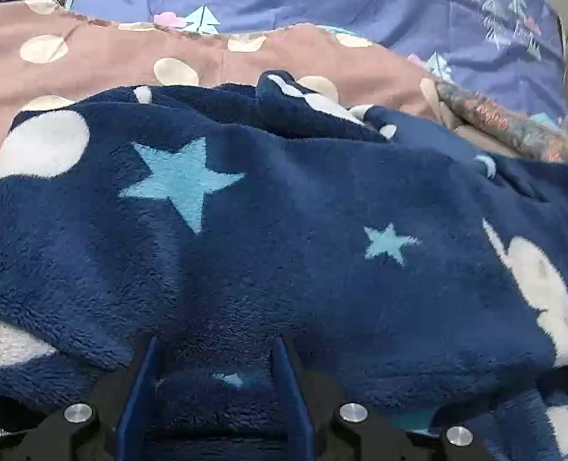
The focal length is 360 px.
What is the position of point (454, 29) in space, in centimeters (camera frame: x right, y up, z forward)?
(50.2, 55.8, 83.0)

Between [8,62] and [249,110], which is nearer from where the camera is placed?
[249,110]

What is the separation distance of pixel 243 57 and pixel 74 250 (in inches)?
20.32

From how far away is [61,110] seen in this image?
0.159 meters

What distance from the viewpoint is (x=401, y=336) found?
0.126 metres

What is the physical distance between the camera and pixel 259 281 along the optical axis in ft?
0.417

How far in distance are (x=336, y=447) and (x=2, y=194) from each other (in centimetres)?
15.0

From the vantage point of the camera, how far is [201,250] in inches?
5.09

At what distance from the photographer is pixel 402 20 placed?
31.65 inches

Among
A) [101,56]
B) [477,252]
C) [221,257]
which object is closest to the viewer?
[221,257]

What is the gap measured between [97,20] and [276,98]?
50.0cm

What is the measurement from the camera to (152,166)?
0.488ft

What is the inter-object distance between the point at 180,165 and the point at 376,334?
106mm

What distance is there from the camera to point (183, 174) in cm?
15.1

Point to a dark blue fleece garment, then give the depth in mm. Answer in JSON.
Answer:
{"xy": [281, 225], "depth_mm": 146}

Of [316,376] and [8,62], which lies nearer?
[316,376]

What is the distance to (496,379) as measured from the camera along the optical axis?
11.5 cm

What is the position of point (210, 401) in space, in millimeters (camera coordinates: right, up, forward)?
(-19, -48, 92)
